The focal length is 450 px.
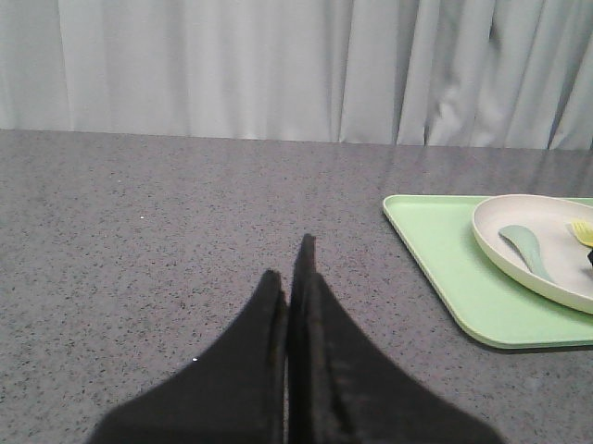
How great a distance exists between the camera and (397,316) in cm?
40.3

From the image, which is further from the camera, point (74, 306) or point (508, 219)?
point (508, 219)

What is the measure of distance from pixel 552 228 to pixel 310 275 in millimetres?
561

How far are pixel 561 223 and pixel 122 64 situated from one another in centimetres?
66.4

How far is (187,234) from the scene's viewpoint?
49.4cm

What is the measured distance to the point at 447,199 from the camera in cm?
61.8

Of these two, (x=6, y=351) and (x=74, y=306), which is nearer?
(x=6, y=351)

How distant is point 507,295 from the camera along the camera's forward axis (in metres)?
0.446

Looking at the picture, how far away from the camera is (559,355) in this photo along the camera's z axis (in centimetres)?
37.9

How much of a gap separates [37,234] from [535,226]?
57.3 centimetres

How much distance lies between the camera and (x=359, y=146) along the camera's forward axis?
811 millimetres

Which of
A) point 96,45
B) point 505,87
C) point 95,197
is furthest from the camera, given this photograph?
point 505,87

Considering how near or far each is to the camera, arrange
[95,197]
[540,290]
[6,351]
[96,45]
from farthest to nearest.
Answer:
1. [96,45]
2. [95,197]
3. [540,290]
4. [6,351]

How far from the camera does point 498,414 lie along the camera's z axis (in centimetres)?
32.0

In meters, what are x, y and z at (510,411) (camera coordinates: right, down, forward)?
(0.150, 0.148, 0.324)

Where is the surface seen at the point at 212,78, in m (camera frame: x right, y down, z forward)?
(-0.138, -0.201, 0.741)

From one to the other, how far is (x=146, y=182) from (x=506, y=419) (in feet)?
1.566

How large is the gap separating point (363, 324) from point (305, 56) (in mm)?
498

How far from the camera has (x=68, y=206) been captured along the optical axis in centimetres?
52.6

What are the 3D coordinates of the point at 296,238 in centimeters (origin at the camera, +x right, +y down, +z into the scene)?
(-0.1, 4.1, 50.6)

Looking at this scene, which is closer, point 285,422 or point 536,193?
point 285,422

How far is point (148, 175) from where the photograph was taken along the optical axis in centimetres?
62.0

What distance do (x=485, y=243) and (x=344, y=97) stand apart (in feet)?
1.310
